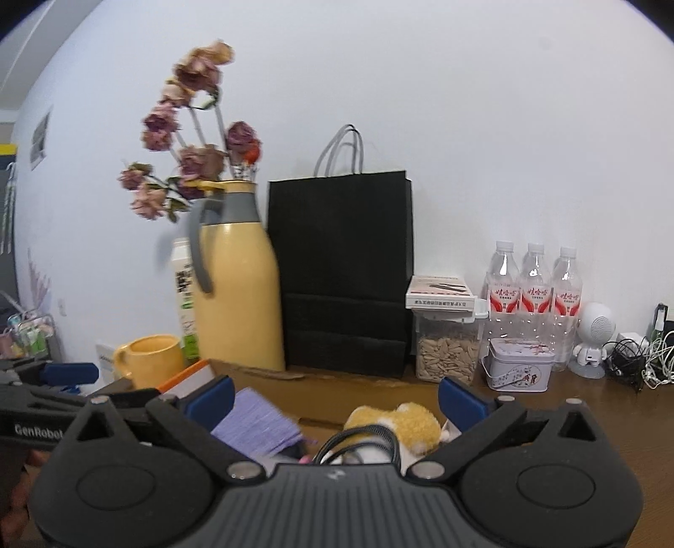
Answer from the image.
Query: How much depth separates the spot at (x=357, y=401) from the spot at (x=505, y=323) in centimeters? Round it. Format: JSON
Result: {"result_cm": 17}
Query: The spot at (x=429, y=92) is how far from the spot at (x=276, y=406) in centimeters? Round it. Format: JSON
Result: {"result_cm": 59}
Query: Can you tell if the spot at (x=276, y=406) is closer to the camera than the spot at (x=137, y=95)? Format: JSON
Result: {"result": true}
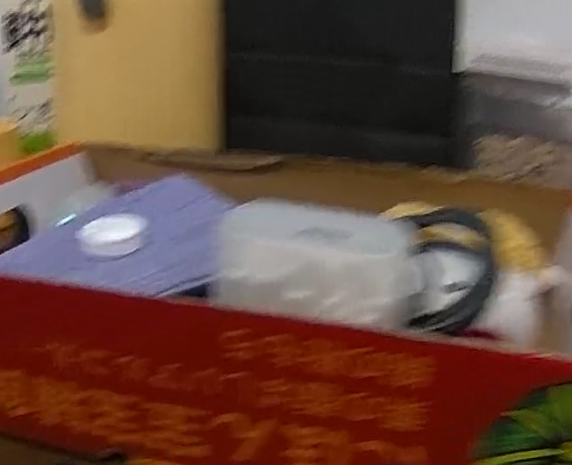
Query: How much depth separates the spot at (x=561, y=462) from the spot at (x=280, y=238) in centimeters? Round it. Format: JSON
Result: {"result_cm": 3}
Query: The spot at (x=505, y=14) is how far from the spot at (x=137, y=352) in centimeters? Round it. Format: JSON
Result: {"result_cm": 56}
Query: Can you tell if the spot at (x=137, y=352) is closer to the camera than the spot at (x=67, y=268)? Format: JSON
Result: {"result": true}
